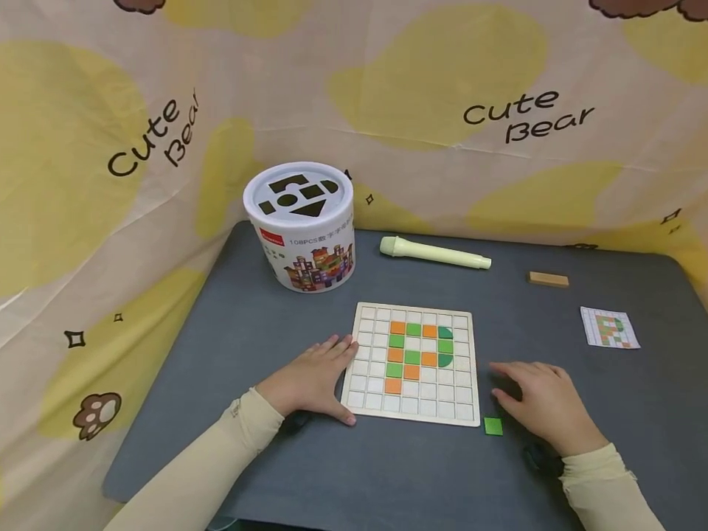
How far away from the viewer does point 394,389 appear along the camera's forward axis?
1.913ft

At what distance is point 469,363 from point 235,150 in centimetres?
60.4

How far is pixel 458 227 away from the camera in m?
0.739

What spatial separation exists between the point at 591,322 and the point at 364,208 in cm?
50.9

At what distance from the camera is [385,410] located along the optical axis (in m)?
0.562

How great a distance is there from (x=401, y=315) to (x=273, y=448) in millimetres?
325

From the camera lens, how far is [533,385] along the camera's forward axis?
484 millimetres

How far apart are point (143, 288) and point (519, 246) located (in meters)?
0.730

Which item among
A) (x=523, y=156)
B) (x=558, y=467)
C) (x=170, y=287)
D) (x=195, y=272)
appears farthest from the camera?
(x=195, y=272)

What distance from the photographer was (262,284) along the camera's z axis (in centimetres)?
70.8

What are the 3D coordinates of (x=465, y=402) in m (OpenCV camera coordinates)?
(0.183, 0.249, 0.566)

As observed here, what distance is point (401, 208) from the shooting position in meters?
0.724

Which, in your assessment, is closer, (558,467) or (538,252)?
(558,467)

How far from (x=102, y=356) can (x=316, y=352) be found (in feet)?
1.023

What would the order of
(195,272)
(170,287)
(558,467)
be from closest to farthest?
(558,467)
(170,287)
(195,272)

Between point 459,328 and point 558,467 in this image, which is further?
point 459,328

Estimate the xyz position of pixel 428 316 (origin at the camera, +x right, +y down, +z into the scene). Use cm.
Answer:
(14.5, 11.1, 67.4)

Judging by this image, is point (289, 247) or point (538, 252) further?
point (538, 252)

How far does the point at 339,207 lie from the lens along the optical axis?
570 millimetres

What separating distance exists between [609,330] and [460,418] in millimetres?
355

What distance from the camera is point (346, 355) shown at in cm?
59.4

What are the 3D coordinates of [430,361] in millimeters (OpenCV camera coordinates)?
(135, 188, 612)

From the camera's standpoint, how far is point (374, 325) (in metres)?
0.663
